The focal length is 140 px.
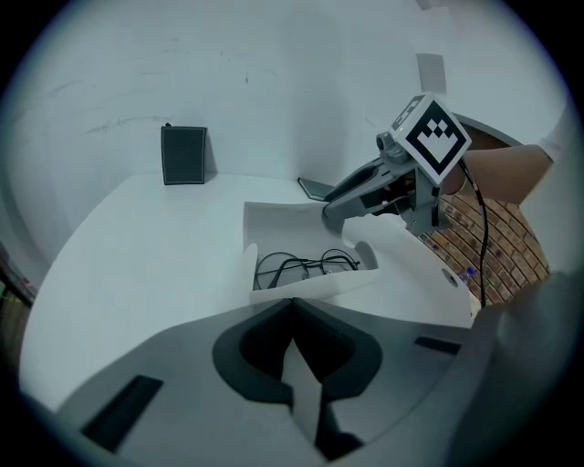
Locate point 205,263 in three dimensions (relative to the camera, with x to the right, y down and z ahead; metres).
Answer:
(-0.096, 0.035, 0.136)

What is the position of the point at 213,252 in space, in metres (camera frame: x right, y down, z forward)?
(-0.095, 0.025, 0.150)

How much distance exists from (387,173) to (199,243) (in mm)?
241

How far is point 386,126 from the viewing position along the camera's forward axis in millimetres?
496

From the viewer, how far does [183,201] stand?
21.0 centimetres

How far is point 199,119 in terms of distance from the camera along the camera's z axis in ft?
0.81

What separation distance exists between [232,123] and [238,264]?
1.201ft

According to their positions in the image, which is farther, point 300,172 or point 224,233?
point 300,172

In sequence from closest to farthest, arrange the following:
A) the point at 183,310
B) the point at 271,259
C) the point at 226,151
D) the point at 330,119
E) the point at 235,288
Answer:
the point at 183,310 < the point at 235,288 < the point at 271,259 < the point at 226,151 < the point at 330,119

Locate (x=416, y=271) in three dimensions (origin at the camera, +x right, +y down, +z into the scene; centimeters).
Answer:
(27.3, 8.8, 23.7)

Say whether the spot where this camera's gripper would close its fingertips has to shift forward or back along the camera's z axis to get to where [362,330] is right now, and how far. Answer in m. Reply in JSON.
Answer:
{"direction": "back", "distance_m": 0.055}

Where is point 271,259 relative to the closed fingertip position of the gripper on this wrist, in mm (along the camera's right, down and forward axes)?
(-34, -19, 57)

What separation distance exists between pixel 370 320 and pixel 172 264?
0.18 meters

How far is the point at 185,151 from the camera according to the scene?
0.21 metres

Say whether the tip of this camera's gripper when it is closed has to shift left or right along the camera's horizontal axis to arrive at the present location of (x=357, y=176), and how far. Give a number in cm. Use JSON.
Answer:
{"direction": "right", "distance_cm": 9.8}

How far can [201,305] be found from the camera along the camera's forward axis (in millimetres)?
101

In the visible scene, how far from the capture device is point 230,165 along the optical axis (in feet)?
1.18

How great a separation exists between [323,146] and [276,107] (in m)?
0.21

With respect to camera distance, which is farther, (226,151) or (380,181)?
(226,151)

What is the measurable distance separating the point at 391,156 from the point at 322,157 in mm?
402

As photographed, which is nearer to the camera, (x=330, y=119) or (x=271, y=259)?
(x=271, y=259)

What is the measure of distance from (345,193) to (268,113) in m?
0.34

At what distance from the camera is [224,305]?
4.28 inches

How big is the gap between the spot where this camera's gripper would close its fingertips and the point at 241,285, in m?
0.06

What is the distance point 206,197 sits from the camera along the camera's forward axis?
0.24m

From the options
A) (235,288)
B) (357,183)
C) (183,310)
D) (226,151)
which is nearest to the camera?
(183,310)

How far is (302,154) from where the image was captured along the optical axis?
17.18 inches
